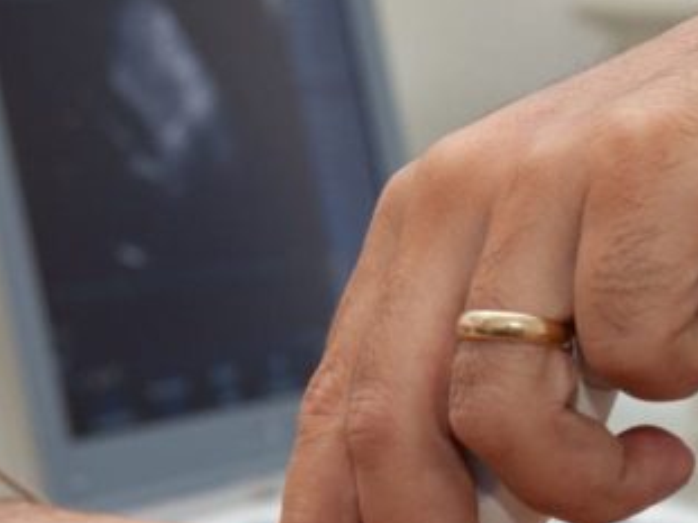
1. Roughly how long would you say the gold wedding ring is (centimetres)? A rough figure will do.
2 centimeters
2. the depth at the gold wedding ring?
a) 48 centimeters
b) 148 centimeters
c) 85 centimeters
a
